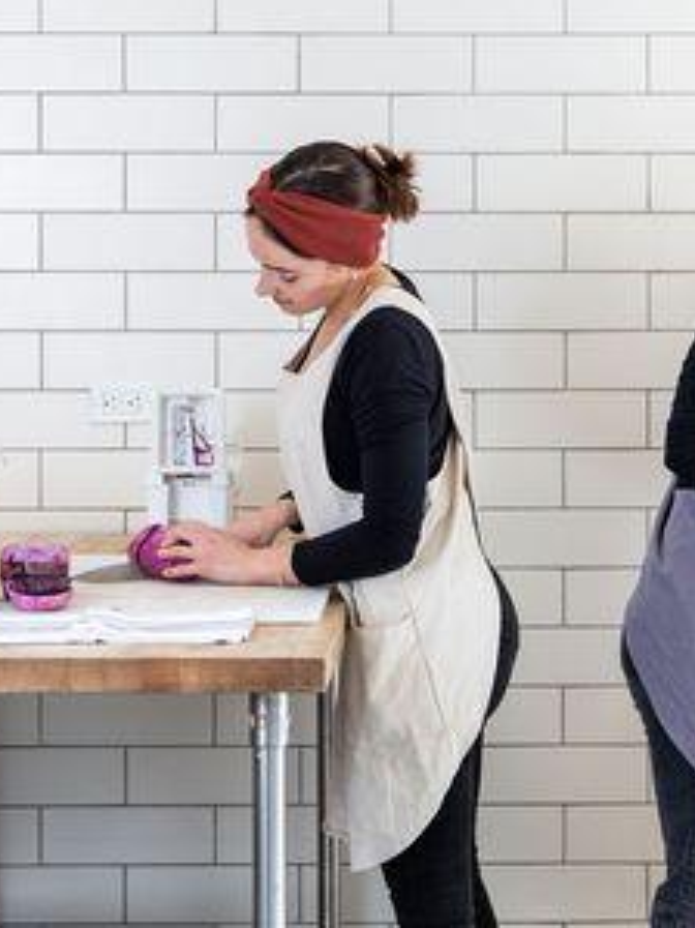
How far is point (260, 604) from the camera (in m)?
2.557
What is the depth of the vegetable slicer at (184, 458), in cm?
299.2
